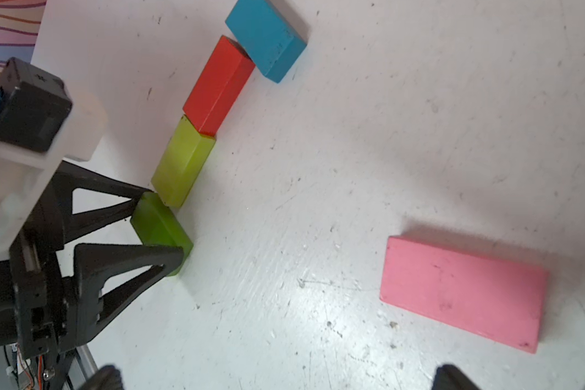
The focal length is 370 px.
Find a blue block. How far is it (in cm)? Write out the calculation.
Location: (265, 34)
Edge pixels: (244, 50), (283, 16)
Apparent size = √((283 - 244)² + (50 - 16)²) = 52 px
True size ≈ 3.3 cm
Distance = focal length × true size / apparent size = 370 × 3.3 / 52 = 23.5 cm
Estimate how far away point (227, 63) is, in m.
0.254
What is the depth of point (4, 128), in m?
0.174
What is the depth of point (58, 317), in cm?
22.2
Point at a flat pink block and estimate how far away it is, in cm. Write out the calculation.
Location: (463, 300)
Edge pixels: (455, 326), (471, 253)
Apparent size = √((471 - 455)² + (326 - 253)²) = 75 px
True size ≈ 2.9 cm
Distance = focal length × true size / apparent size = 370 × 2.9 / 75 = 14.3 cm
